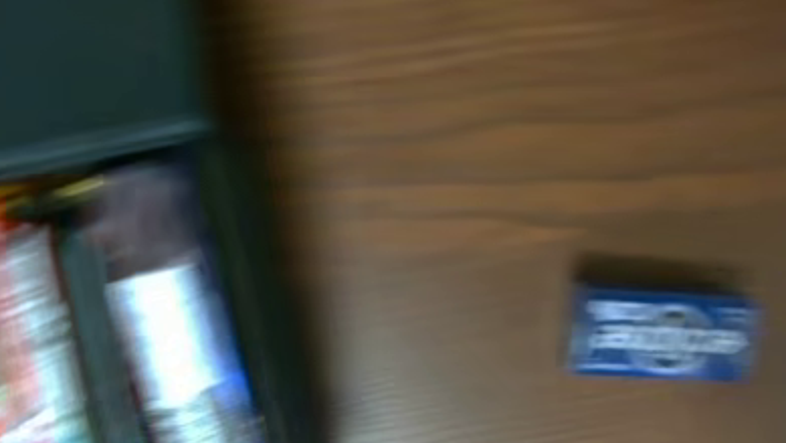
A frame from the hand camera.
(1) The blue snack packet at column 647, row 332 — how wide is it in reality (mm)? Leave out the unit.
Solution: 36
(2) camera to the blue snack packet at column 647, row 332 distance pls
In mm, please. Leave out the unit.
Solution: 279
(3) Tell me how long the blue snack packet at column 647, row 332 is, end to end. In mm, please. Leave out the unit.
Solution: 81
